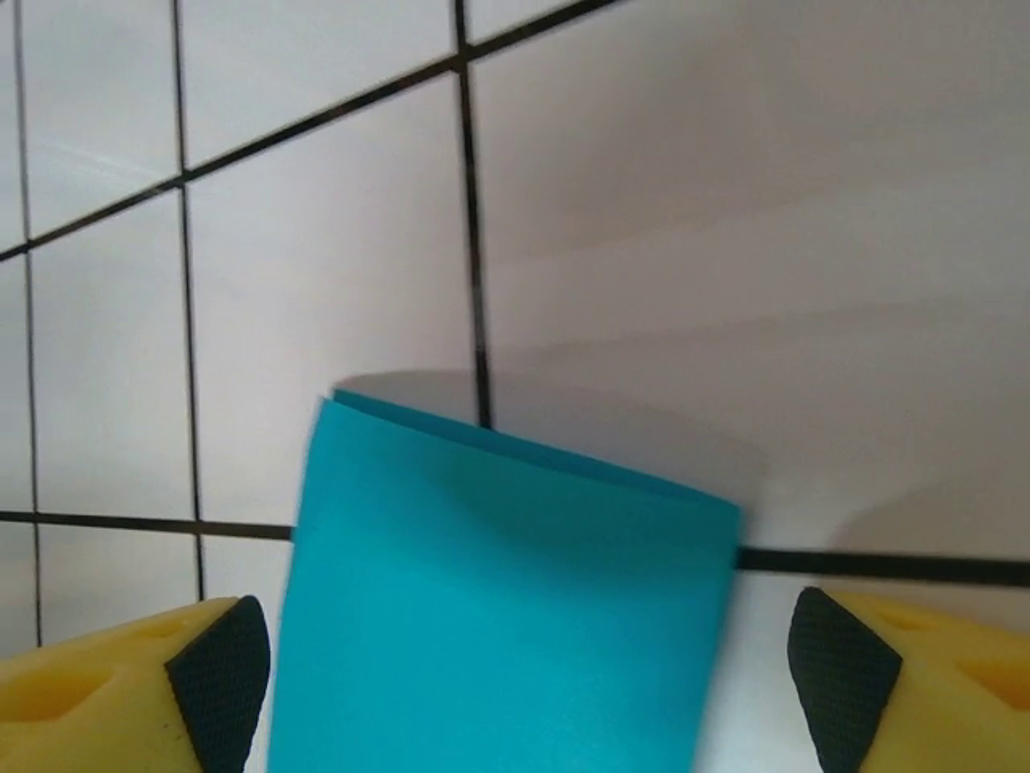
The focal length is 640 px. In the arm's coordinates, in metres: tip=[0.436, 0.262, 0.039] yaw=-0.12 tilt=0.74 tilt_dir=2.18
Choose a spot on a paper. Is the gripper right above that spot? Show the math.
Paper: pixel (499, 596)
Spot straight below the gripper: (596, 593)
Offset right in the image ≈ -0.020 m
Offset up in the image ≈ -0.002 m
Image right, in the arm's axes = (cos(yaw), sin(yaw)) = (cos(-0.12), sin(-0.12)) = (0.993, -0.120)
Image up, in the arm's axes = (-sin(yaw), cos(yaw)) = (0.120, 0.993)
Move = offset right · image right + offset up · image up = -0.020 · (0.993, -0.120) + (-0.002) · (0.120, 0.993) = (-0.020, 0.000) m
Target = tip + move = (0.436, 0.262) + (-0.020, 0.000) = (0.416, 0.262) m
Length of the move = √((-0.020)² + 0.000²) = 0.02000 m
Lined up (within 0.02 m)? 0.02000 ≥ 0.02, so no
